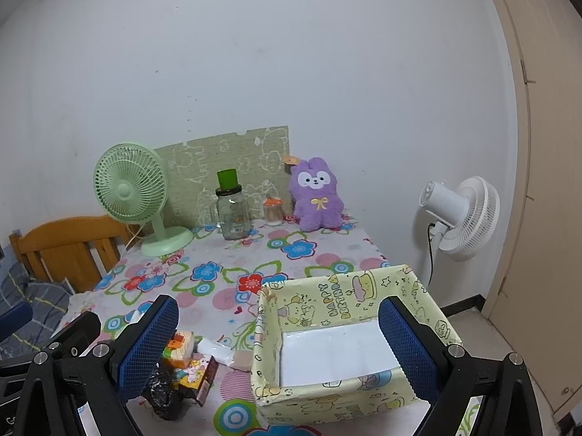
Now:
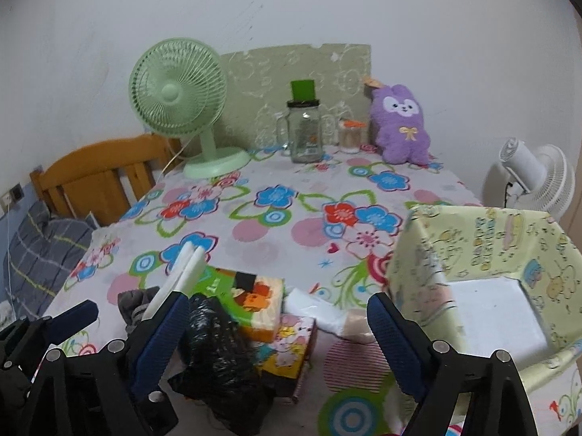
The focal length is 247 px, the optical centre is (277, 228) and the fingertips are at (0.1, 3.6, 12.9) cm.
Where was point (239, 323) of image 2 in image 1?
[163, 356]
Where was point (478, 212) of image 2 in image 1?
[319, 280]
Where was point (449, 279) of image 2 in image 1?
[314, 327]
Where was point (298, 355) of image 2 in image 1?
[199, 375]
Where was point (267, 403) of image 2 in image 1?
[179, 401]
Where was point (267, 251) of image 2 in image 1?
[195, 314]
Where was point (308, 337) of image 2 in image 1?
[206, 365]
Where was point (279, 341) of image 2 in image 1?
[190, 368]
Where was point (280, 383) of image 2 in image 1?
[189, 391]
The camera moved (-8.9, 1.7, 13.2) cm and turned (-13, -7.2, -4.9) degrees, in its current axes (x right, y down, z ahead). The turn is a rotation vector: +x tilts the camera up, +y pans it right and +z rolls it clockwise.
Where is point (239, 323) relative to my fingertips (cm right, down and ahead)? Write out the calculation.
Same point in image 1: (163, 356)
Lens distortion: too large to triangulate
Estimated depth: about 16.7 cm
Right of the camera: about -2.7 cm
Down from the camera: about 6.9 cm
From the fingertips = (right, down, depth) - fingertips = (-2.7, 6.9, 16.7) - (0.1, 3.6, 12.9) = (-2.8, 3.3, 3.8) cm
Between the fingers? no
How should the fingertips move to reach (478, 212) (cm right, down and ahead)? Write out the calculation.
Same point in image 1: (319, 280)
Lens distortion: too large to triangulate
Estimated depth: about 16.2 cm
Right of the camera: about 17.4 cm
Down from the camera: about -1.4 cm
From the fingertips = (right, down, depth) - fingertips = (17.4, -1.4, 16.2) - (0.1, 3.6, 12.9) = (17.3, -5.0, 3.3) cm
Between the fingers? no
